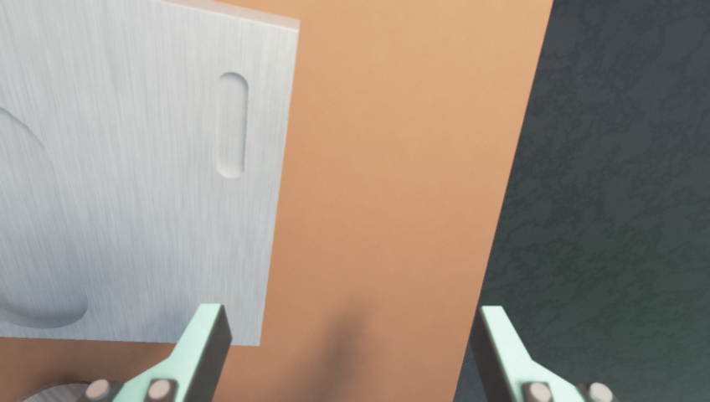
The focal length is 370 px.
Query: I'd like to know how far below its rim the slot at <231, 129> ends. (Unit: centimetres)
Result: 0.4 centimeters
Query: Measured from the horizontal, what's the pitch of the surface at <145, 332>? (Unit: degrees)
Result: 0 deg
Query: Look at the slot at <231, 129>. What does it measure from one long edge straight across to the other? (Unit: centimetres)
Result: 1.1 centimeters
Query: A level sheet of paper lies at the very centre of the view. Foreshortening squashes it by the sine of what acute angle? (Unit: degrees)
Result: 55 deg
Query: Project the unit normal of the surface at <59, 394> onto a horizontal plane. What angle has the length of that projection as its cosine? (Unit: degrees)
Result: 0 deg
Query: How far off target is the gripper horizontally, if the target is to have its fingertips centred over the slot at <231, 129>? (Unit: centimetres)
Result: 6.0 centimeters
